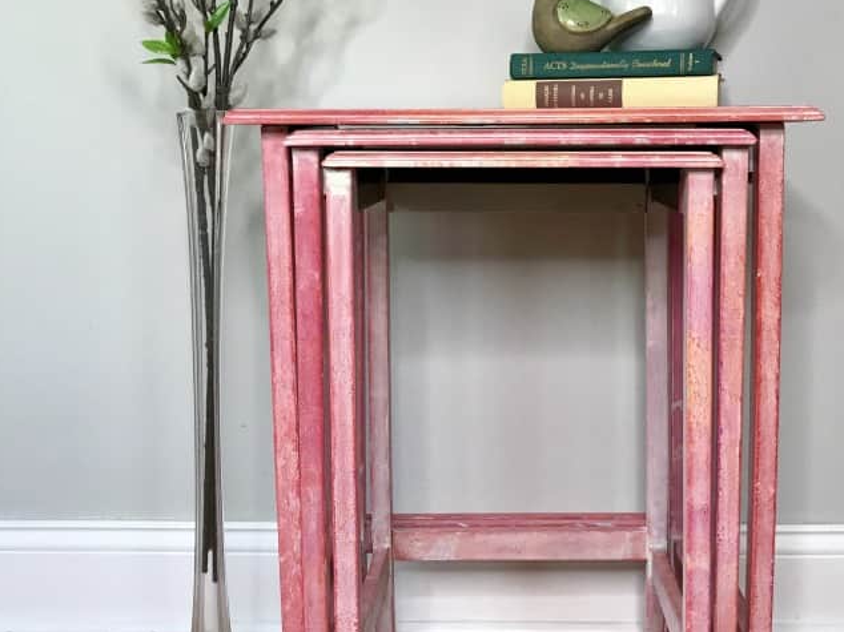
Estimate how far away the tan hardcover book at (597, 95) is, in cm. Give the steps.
Edge pixels: (501, 96), (719, 91)
Real size: about 24.2 cm
Apparent size = sqrt((719 - 501)^2 + (96 - 91)^2) = 218 px
Focal length: about 1000 px
Distance from the camera = focal length * real size / apparent size = 1000 * 24.2 / 218 = 111.0 cm
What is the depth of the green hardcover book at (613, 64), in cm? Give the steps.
Edge pixels: (508, 68), (718, 62)
Real size: about 23.7 cm
Apparent size = sqrt((718 - 508)^2 + (68 - 62)^2) = 210 px
Distance from the camera = focal length * real size / apparent size = 1000 * 23.7 / 210 = 112.9 cm
